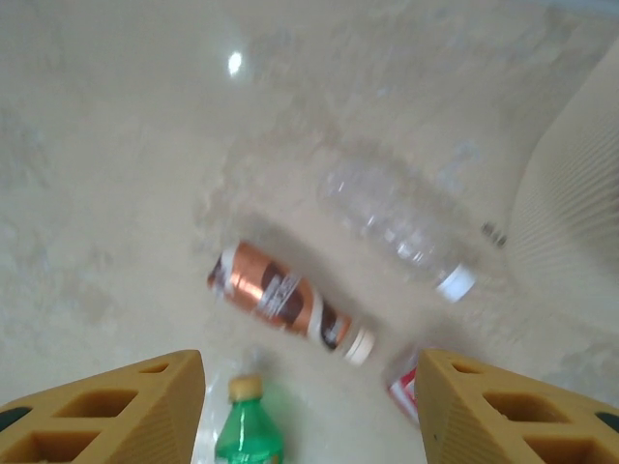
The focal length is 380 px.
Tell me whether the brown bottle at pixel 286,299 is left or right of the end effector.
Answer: Should be left.
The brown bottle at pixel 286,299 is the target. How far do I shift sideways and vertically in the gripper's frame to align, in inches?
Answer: Move the gripper 0.9 inches to the left and 5.4 inches down.
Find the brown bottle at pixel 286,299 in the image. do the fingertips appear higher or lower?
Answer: In the image, the fingertips appear lower than the brown bottle at pixel 286,299.
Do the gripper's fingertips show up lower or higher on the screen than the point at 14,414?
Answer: The gripper's fingertips are higher in the photo.
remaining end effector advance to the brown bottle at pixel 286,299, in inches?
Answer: 8.2 inches or so.
